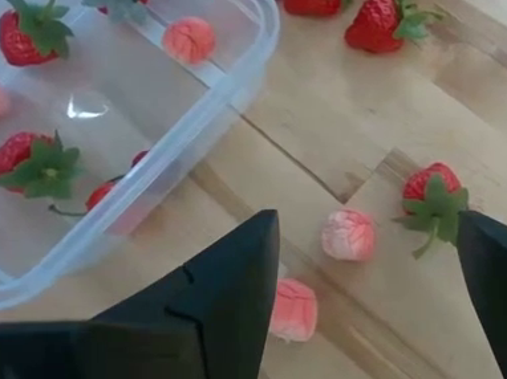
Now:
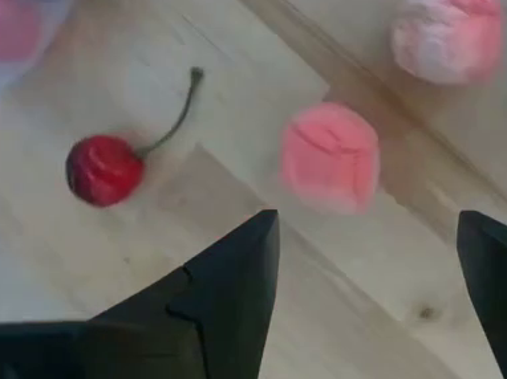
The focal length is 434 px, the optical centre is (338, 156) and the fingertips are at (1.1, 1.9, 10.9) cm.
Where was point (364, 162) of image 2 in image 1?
[309, 304]
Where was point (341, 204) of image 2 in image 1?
[297, 329]
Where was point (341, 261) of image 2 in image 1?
out of view
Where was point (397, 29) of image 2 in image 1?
[323, 233]
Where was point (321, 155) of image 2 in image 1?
[285, 300]
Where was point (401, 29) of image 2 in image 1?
[325, 233]
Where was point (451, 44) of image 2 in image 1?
[349, 237]
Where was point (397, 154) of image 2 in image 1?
[328, 308]
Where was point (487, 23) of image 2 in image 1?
[365, 227]
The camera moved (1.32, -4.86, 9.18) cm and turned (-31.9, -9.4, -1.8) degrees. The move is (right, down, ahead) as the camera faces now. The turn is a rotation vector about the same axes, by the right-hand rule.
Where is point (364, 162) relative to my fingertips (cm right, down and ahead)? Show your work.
Match in image 1: (309, 304)
Lens distortion: small
Without the rotation = (309, 304) rotated by (31.9, 9.4, 1.8) degrees = (381, 55)
Shift in y = 55 - 162 = -107 px
Pixels from centre = 55 - 156 = -101 px
Depth = (focal length × move down - pixels from centre × move ahead) / shift = (434 × (-4.86) - (-101) × 9.18) / (-107) = (-2109.24 - (-927.18)) / (-107) = -1182.06 / (-107) = 11.0 cm
Right of the camera = (x - centre x) × depth / focal length = (364 - 338) × 11.0 / 434 = 0.7 cm
Down from the camera = (y - centre y) × depth / focal length = (162 - 156) × 11.0 / 434 = 0.2 cm
Offset = (right, down, depth) - fingertips = (0.7, 0.2, 11.0) - (1.1, 1.9, 10.9) = (-0.4, -1.7, 0.1) cm
If I closed now, would that point be between the fingertips? maybe
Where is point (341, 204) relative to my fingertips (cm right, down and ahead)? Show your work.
Match in image 1: (297, 329)
Lens distortion: small
Without the rotation = (297, 329) rotated by (31.9, 9.4, 1.8) degrees = (369, 77)
Shift in y = 77 - 204 = -127 px
Pixels from centre = 77 - 156 = -79 px
Depth = (focal length × move down - pixels from centre × move ahead) / shift = (434 × (-4.86) - (-79) × 9.18) / (-127) = (-2109.24 - (-725.22)) / (-127) = -1384.02 / (-127) = 10.9 cm
Right of the camera = (x - centre x) × depth / focal length = (341 - 338) × 10.9 / 434 = 0.1 cm
Down from the camera = (y - centre y) × depth / focal length = (204 - 156) × 10.9 / 434 = 1.2 cm
Offset = (right, down, depth) - fingertips = (0.1, 1.2, 10.9) - (1.1, 1.9, 10.9) = (-1.0, -0.7, 0.0) cm
If I closed now, would that point be between the fingertips? yes
